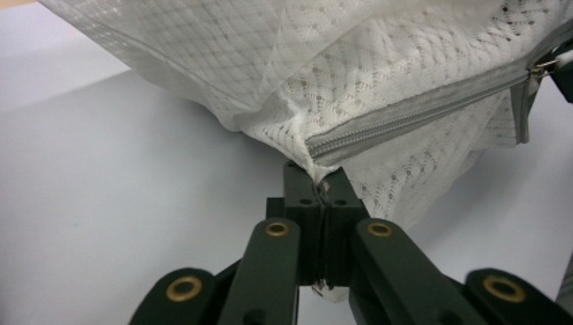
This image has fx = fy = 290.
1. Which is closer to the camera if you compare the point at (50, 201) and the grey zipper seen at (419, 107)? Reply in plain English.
the grey zipper seen at (419, 107)
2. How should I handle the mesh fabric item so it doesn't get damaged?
Grip it gently and avoid snagging the mesh.
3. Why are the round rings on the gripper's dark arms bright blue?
The rings aren't blue; they're a gold or brass colour.
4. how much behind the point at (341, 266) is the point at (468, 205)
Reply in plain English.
by 11.9 centimetres
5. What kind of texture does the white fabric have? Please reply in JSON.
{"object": "white fabric", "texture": "open mesh with small holes"}
